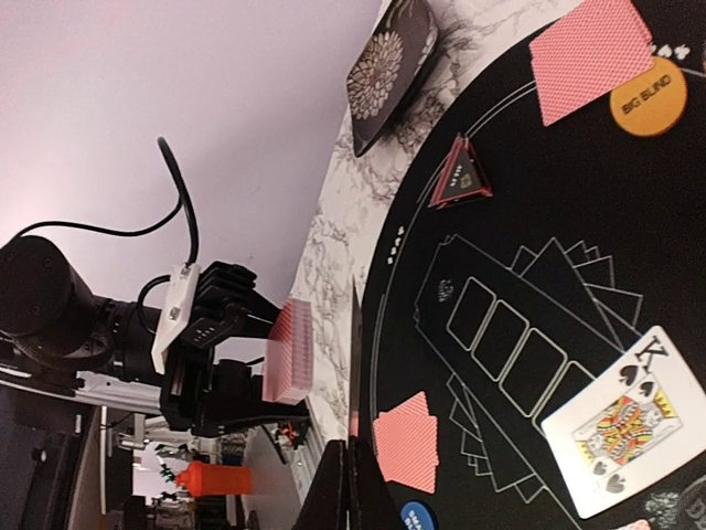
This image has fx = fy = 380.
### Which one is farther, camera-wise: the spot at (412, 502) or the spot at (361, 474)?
the spot at (412, 502)

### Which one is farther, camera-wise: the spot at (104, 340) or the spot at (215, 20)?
the spot at (215, 20)

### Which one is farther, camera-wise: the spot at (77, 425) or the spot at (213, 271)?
the spot at (77, 425)

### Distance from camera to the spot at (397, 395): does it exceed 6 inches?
yes

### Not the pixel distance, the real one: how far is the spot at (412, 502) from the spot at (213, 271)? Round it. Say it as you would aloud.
ten inches

